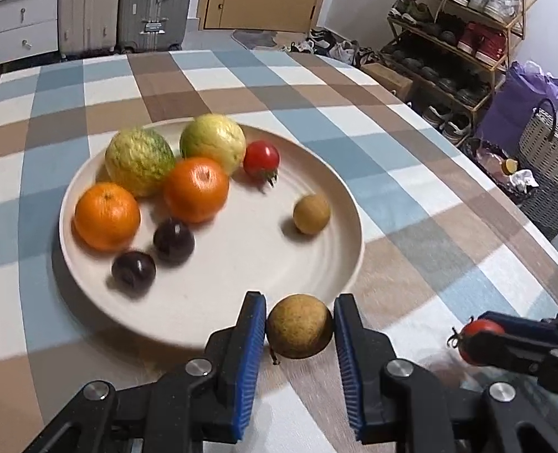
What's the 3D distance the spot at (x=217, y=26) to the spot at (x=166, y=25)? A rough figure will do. Looks like 85 centimeters.
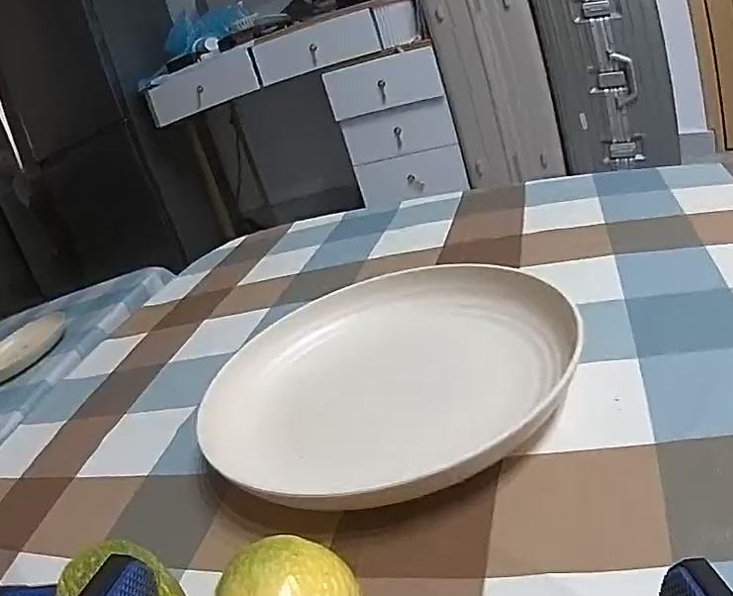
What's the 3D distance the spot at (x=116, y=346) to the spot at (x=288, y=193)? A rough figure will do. Looks like 235 centimeters.
